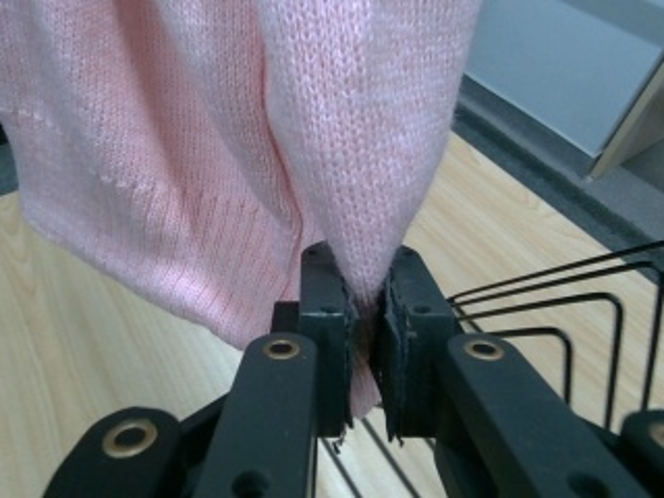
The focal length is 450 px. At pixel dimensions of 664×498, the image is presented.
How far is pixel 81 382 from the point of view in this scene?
329mm

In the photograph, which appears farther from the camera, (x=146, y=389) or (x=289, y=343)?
(x=146, y=389)

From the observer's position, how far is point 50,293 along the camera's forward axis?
37.5 centimetres

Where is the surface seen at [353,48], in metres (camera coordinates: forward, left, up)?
(0.072, -0.003, 0.032)

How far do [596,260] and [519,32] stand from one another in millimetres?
1216

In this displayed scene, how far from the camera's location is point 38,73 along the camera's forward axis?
0.11 meters

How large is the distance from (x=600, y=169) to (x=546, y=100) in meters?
0.27

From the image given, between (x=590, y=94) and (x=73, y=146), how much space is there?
148.9 cm

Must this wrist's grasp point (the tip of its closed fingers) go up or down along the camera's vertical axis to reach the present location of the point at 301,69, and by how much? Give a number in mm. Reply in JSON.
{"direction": "up", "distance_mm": 36}

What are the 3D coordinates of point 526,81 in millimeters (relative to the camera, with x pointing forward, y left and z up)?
(1448, -617, 532)

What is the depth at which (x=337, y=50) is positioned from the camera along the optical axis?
72 mm

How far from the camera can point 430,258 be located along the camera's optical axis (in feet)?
1.38

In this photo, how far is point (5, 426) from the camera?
1.003ft

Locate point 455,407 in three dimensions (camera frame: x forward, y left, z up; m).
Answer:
(0.071, -0.019, -0.025)

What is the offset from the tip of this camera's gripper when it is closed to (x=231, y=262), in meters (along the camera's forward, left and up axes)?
(0.031, 0.038, 0.002)

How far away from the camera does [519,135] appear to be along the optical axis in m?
1.53

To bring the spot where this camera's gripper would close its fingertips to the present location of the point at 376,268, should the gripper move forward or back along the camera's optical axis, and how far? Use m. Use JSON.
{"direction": "back", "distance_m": 0.021}

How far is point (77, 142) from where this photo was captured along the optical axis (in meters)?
0.12

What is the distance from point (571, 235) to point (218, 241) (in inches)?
16.23

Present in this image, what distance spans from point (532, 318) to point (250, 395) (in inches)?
14.78

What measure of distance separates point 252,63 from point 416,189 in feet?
0.14

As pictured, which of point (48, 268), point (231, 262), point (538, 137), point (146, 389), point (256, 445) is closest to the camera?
point (256, 445)

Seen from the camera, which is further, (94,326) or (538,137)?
(538,137)

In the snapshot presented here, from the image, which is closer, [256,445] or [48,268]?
[256,445]

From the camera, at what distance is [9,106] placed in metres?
0.12

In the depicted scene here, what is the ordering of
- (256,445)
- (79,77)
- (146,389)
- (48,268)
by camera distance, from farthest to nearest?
1. (48,268)
2. (146,389)
3. (79,77)
4. (256,445)

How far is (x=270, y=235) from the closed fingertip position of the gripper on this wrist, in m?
0.03
